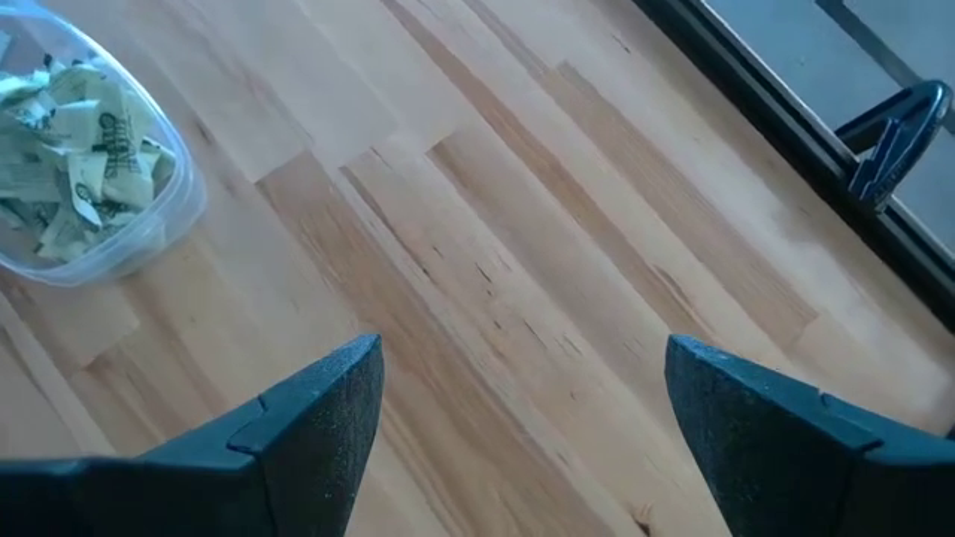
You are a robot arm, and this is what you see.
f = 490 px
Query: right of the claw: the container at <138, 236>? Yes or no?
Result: no
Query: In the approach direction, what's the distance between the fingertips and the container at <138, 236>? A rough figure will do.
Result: approx. 0.12m
